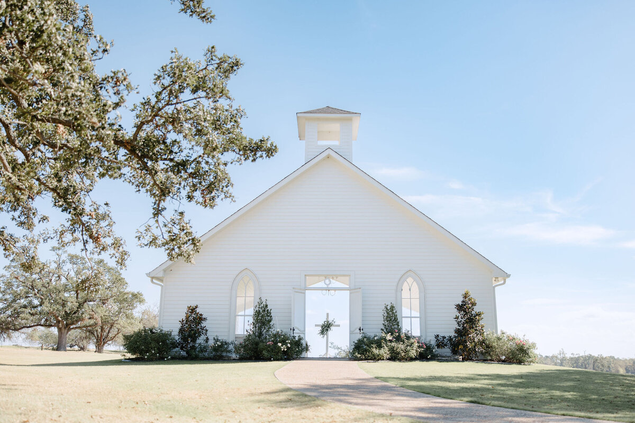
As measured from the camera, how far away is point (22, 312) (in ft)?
101

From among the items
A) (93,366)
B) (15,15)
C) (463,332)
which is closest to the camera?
(15,15)

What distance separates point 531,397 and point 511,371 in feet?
17.5

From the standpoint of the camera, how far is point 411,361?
16312 millimetres

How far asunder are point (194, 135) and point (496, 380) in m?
8.40

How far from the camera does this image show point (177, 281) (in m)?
18.6

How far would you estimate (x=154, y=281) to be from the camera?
18.8 meters

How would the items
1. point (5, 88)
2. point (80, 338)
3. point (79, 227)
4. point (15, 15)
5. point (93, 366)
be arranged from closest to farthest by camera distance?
point (15, 15) → point (5, 88) → point (79, 227) → point (93, 366) → point (80, 338)

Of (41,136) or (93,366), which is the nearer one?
(41,136)

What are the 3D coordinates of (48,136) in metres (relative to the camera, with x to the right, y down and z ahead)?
(-5.98, -1.68, 10.95)

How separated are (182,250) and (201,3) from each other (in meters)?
5.31

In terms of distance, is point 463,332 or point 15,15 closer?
point 15,15

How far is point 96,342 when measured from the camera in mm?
37000

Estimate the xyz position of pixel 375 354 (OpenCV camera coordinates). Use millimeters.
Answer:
(1940, 4793, 16469)

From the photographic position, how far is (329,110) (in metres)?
21.6

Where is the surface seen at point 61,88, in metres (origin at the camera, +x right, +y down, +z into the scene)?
(-4.08, -1.96, 7.83)

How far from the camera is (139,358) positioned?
17.1 meters

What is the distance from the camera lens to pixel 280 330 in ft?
59.0

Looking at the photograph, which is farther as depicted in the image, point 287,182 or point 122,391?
point 287,182

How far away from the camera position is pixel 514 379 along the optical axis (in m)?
11.5

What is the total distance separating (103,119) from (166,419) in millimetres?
4869

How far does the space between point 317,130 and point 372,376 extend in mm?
12755

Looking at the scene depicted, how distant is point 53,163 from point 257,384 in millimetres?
7295
